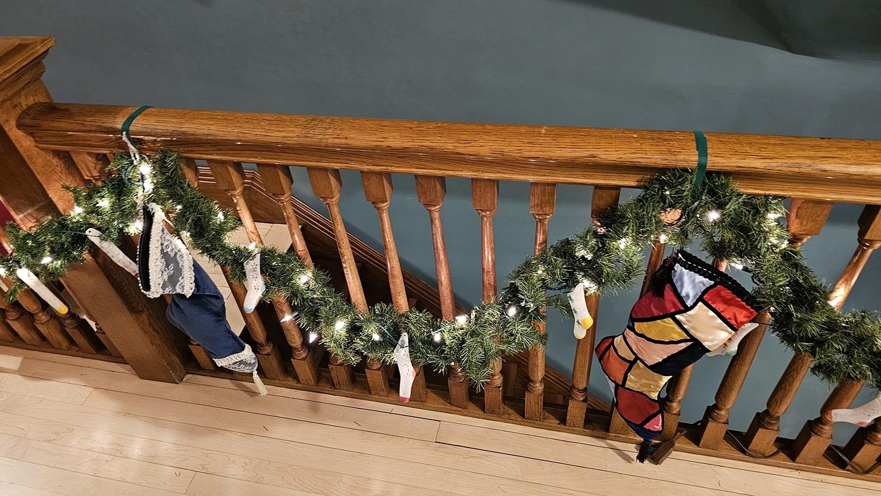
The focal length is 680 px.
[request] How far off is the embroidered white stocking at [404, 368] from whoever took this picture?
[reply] ~1.68 meters
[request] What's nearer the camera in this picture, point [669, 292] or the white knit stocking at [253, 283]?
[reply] point [669, 292]
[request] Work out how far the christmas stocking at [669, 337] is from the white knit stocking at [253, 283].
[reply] ~0.94 meters
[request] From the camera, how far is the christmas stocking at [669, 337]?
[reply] ~1.43 meters
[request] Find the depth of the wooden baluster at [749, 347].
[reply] ~1.56 meters
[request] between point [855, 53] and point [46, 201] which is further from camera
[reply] point [855, 53]
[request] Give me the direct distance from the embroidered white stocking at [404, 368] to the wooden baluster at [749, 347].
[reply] ~0.80 meters
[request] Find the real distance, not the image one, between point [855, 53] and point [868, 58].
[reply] ~0.04 meters
